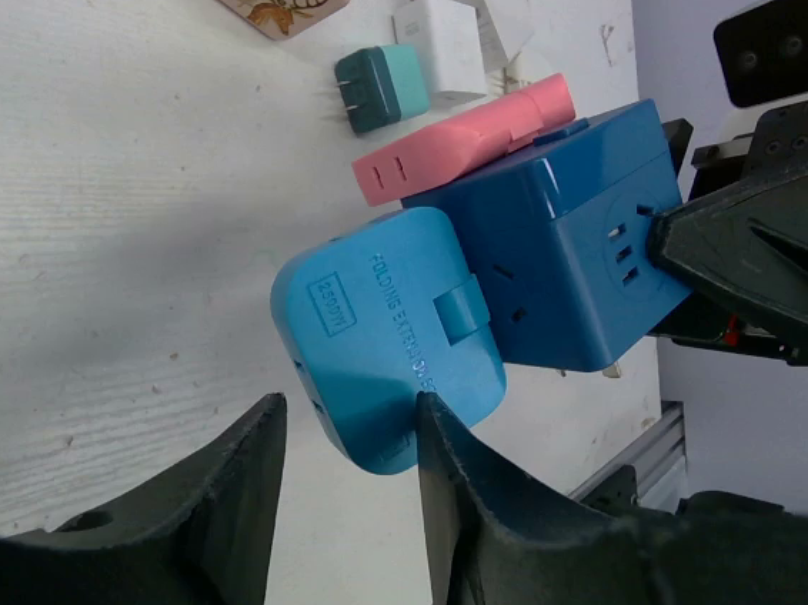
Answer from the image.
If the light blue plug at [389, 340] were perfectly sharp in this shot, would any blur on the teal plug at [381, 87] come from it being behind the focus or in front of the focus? behind the focus
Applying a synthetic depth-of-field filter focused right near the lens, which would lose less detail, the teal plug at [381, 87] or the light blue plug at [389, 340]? the light blue plug
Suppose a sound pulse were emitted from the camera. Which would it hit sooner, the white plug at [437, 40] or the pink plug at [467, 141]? the pink plug
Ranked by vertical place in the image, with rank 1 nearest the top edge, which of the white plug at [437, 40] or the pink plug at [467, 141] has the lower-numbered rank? the white plug
